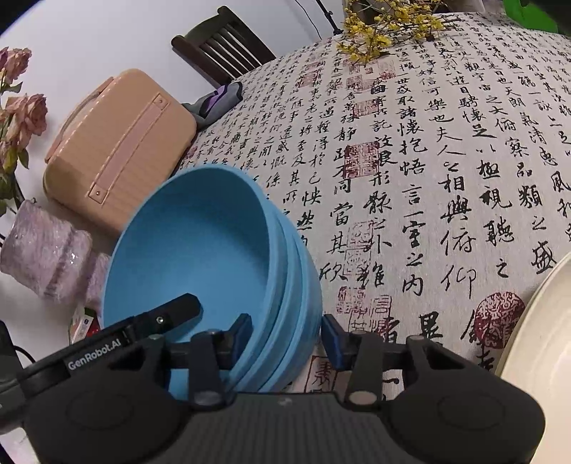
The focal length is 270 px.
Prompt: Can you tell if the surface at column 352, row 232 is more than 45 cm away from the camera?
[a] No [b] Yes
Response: [a]

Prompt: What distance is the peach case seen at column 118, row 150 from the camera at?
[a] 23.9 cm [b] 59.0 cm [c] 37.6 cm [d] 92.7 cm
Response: [c]

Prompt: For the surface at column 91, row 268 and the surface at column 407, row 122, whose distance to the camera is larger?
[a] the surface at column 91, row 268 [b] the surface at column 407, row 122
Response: [a]

